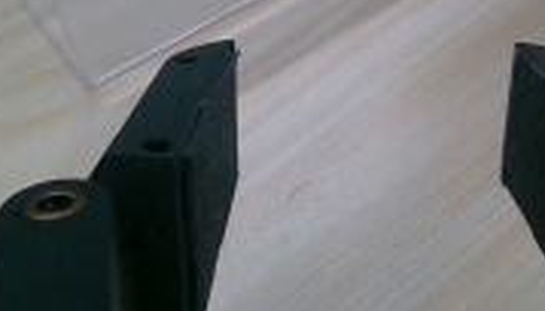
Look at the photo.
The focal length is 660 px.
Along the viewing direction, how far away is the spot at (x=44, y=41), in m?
0.227 metres.
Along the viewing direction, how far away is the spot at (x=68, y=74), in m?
0.218 metres.
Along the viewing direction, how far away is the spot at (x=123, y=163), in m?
0.079 metres.
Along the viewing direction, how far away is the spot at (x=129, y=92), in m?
0.211 metres.
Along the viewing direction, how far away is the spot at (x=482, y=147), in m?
0.191 metres.
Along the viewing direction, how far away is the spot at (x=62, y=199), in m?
0.077 metres.
